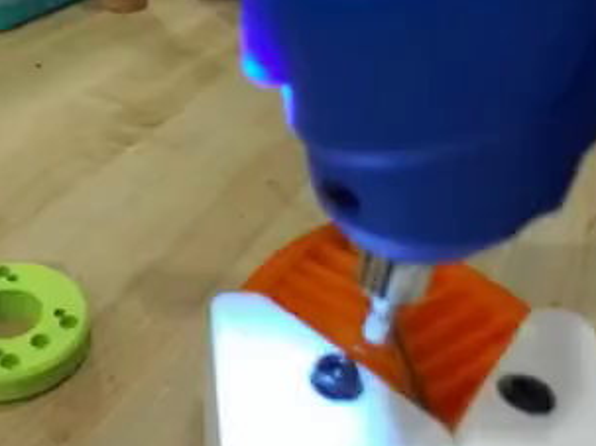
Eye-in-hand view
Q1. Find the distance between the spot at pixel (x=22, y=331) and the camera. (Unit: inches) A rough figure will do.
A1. 14 inches

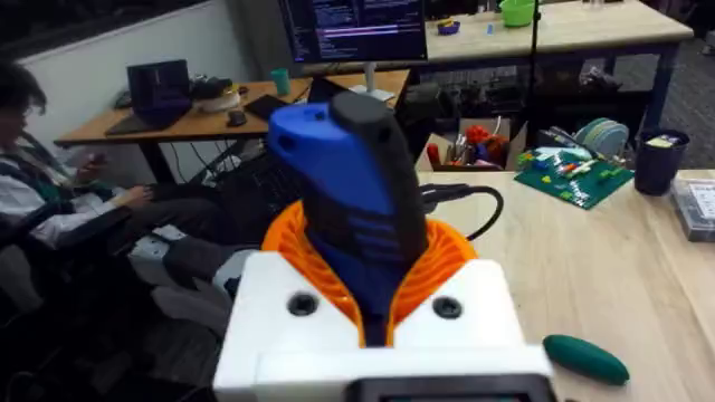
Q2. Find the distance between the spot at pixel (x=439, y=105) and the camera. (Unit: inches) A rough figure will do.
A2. 108 inches

